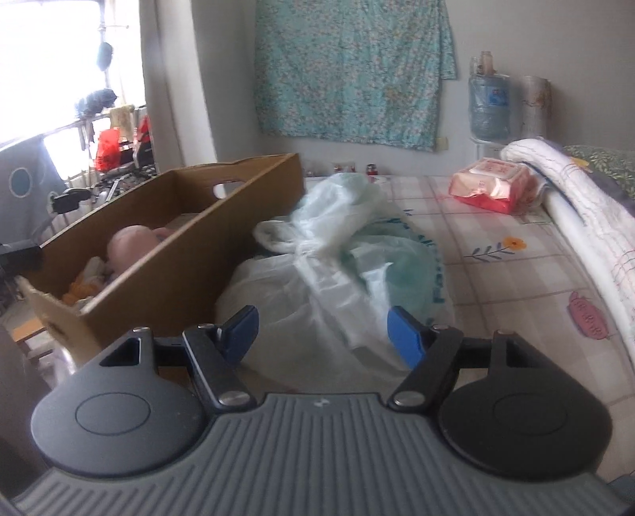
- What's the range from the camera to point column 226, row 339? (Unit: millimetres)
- around 97 millimetres
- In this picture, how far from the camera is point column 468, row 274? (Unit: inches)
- around 11.3 inches
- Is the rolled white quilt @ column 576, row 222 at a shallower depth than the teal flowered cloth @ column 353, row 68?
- yes
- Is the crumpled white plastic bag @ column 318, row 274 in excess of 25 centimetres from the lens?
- no
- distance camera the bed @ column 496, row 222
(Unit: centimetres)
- around 37.7 centimetres
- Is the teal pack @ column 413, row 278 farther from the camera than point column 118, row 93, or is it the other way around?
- point column 118, row 93
